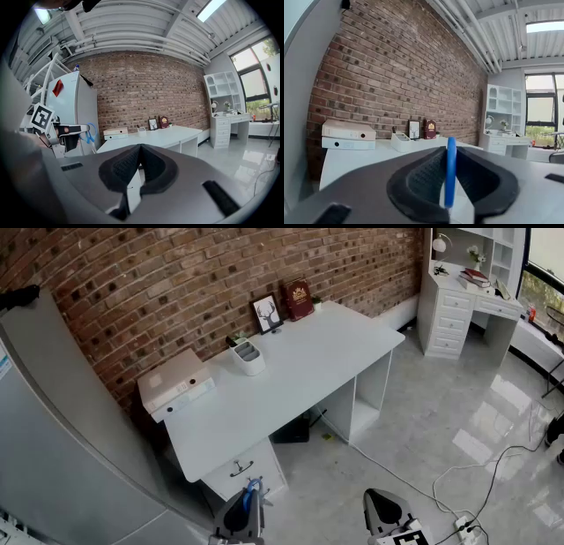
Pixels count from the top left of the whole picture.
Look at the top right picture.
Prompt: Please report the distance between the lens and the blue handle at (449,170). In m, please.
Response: 0.09 m

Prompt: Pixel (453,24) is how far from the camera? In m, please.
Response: 1.43 m

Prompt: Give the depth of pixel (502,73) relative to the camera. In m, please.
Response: 2.45 m

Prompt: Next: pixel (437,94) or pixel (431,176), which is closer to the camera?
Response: pixel (431,176)

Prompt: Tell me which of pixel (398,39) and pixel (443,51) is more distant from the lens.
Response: pixel (443,51)

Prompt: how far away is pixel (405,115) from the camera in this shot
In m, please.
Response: 1.10 m

